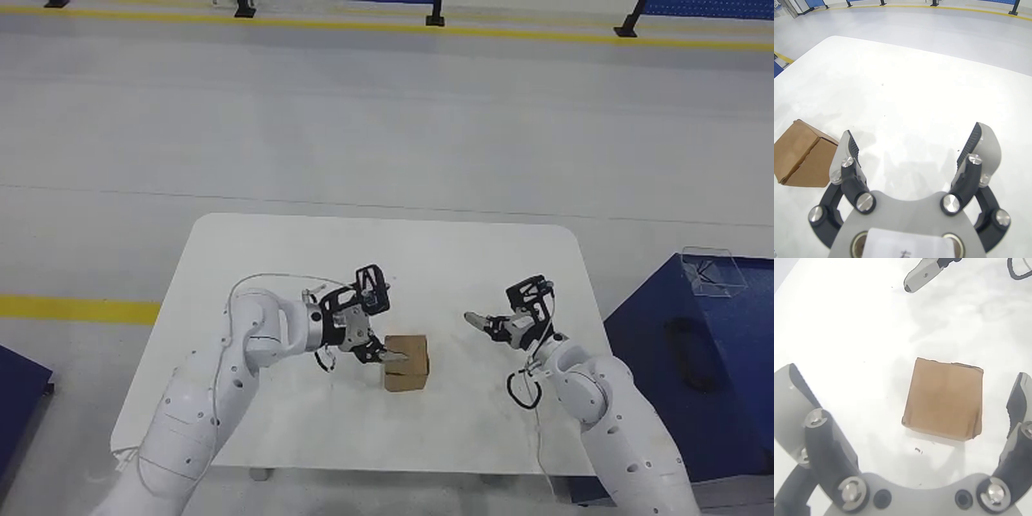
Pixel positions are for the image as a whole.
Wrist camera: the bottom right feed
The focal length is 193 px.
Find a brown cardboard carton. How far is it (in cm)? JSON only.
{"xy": [944, 399], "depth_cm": 21.0}
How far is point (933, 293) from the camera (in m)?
0.380
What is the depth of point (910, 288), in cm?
23.0
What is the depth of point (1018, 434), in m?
0.082
